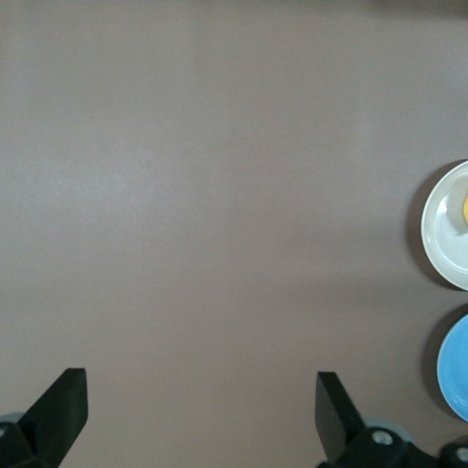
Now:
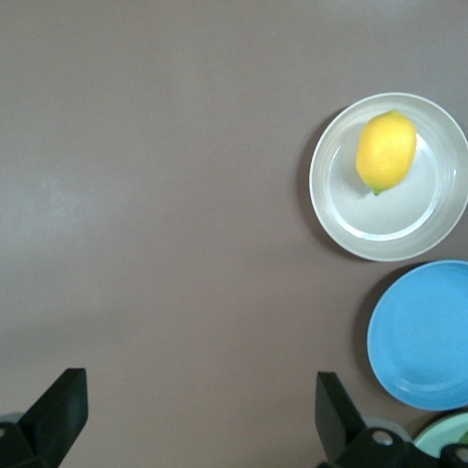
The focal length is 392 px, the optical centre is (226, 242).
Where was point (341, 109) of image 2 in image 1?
[458, 160]
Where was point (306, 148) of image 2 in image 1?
[424, 185]
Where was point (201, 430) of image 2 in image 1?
[280, 399]
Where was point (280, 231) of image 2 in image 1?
[385, 248]
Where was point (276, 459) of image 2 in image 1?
hidden
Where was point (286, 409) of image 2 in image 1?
[355, 398]
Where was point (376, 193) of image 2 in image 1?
out of view
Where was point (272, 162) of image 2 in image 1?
[392, 190]
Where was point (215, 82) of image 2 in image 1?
[363, 117]
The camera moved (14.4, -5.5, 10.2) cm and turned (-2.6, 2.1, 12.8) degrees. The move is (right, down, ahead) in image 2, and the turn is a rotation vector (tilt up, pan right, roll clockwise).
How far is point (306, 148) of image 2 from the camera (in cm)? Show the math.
Match in image 1: (424, 185)
Lens distortion: small
Corrected for the turn = (424, 185) rotated by (2.6, -2.1, -12.8) degrees = (389, 127)
Disparity in x = 389 - 306 = 83 px
Pixels from centre = 389 - 226 = 163 px
Depth = (focal length * move right - pixels from centre * move ahead) / disparity = (392 * 14.4 - 163 * 10.2) / 83 = (5644.8 - 1662.6) / 83 = 3982.2 / 83 = 48.0 cm
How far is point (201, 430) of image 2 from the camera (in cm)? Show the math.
Match in image 1: (280, 399)
Lens distortion: small
Corrected for the turn = (280, 399) rotated by (2.6, -2.1, -12.8) degrees = (295, 364)
Disparity in x = 295 - 201 = 94 px
Pixels from centre = 295 - 226 = 69 px
Depth = (focal length * move right - pixels from centre * move ahead) / disparity = (392 * 14.4 - 69 * 10.2) / 94 = (5644.8 - 703.8) / 94 = 4941 / 94 = 52.6 cm
